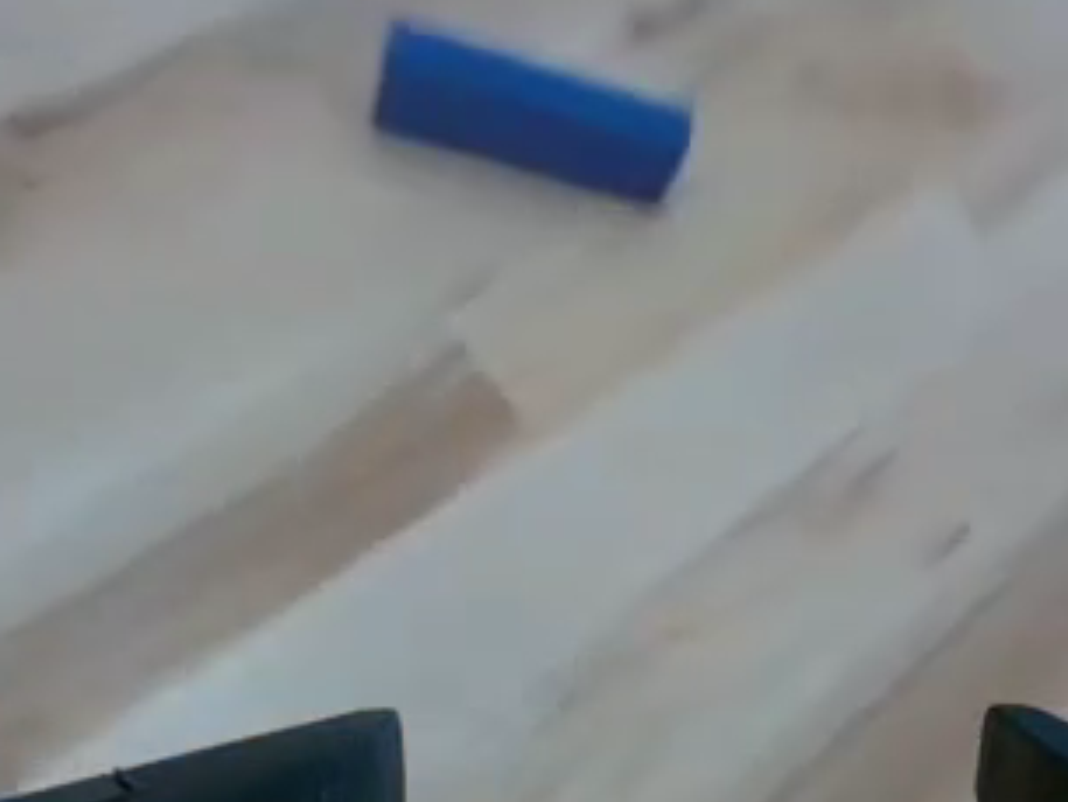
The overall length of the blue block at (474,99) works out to 7 cm.
